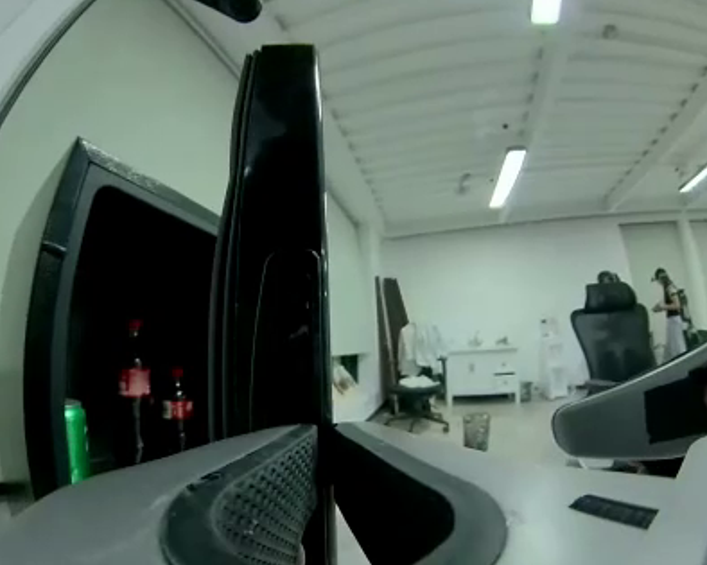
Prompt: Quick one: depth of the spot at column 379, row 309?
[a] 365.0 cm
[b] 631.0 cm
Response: [a]

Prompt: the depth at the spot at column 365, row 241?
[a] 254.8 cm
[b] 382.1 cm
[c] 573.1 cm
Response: [b]

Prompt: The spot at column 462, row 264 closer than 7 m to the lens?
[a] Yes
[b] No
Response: [a]

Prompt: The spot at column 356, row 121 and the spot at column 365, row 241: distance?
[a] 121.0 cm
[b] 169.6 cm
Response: [b]

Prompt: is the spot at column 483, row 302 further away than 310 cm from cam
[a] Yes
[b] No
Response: [a]

